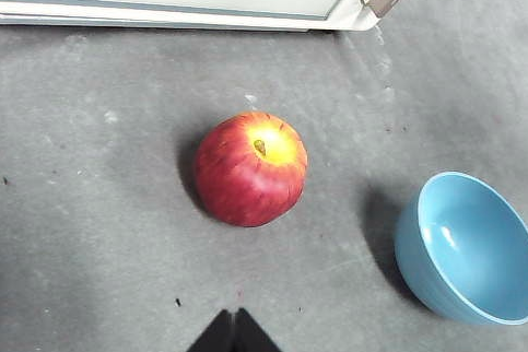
Q: How wide should I open the fingers to get around the apple in mm? Answer in JSON.
A: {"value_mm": 75}
Q: From this vantage point, how far off is the apple in mm? Answer in JSON.
A: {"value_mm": 300}
Q: Tell me the distance from the viewpoint to the bowl. (Unit: mm) Answer in JSON.
A: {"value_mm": 425}
Q: how far is it the apple @ (251,169) to the bowl @ (470,247)
(Unit: mm) Answer in JSON.
A: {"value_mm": 235}
